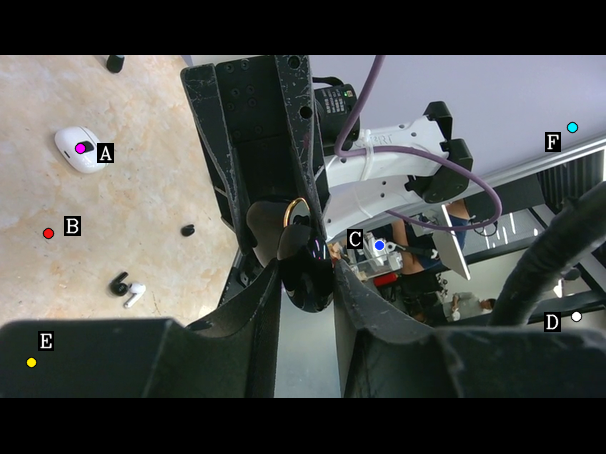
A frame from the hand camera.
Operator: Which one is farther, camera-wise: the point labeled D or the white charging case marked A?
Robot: point labeled D
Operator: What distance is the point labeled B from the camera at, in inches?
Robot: 12.1
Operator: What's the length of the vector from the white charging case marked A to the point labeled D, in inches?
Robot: 189.1
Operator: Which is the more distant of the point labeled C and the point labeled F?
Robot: point labeled C
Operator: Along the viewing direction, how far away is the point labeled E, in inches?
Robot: 1.2
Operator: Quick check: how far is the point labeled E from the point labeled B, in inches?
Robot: 14.2
